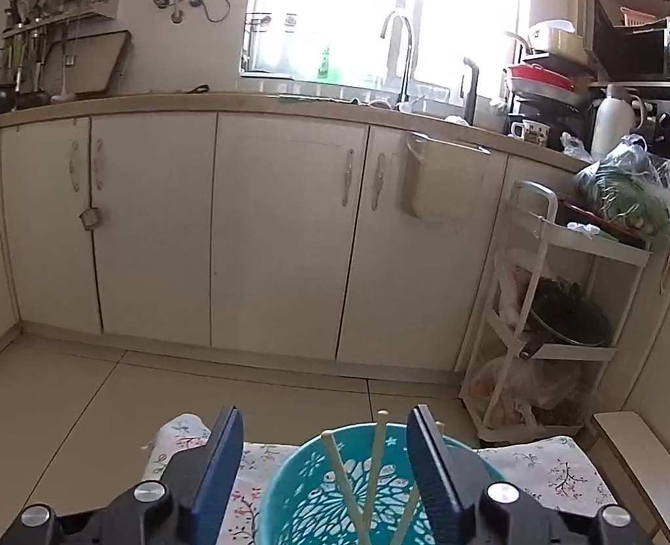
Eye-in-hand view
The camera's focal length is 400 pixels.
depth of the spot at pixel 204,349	116.4 centimetres
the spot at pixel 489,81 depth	143.4 centimetres
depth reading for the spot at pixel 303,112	92.2 centimetres
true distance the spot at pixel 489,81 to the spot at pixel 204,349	147.6 centimetres
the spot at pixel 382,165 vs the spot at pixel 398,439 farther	The spot at pixel 382,165
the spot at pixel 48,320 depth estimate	110.5 centimetres
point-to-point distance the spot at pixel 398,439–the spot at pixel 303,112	86.7 centimetres
